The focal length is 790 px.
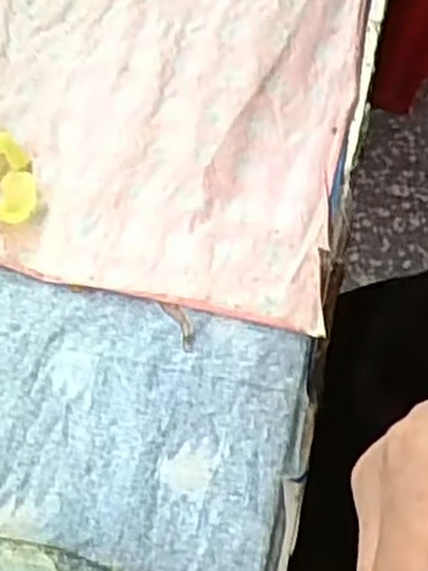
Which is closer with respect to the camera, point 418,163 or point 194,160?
point 194,160

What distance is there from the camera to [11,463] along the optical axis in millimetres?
249

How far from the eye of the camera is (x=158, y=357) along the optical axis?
0.894ft

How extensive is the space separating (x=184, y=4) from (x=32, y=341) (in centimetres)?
17.0

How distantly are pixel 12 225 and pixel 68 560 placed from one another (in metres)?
0.14

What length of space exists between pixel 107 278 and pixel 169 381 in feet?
0.16

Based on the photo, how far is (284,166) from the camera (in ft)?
1.07

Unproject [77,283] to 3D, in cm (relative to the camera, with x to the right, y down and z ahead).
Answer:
(-5.0, 0.0, 28.8)

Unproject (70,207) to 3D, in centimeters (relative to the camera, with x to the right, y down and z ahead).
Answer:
(-5.5, -2.9, 30.8)

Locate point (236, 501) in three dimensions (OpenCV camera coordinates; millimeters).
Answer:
(7, 68, 245)

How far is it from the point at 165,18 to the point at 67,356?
6.41 inches

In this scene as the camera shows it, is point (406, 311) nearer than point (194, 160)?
No

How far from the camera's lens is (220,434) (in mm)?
256

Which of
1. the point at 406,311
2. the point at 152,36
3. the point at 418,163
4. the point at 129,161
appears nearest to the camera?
the point at 129,161

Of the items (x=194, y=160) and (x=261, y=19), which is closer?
(x=194, y=160)

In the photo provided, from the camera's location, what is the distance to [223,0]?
14.21 inches

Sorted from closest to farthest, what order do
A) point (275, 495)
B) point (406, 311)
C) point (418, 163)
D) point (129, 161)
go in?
point (275, 495) < point (129, 161) < point (406, 311) < point (418, 163)

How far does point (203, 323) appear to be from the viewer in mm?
279

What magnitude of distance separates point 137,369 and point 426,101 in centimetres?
101.9

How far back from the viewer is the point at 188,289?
286 mm

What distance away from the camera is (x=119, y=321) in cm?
28.0

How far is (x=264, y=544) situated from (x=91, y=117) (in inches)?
7.31

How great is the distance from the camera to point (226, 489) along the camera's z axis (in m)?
0.25
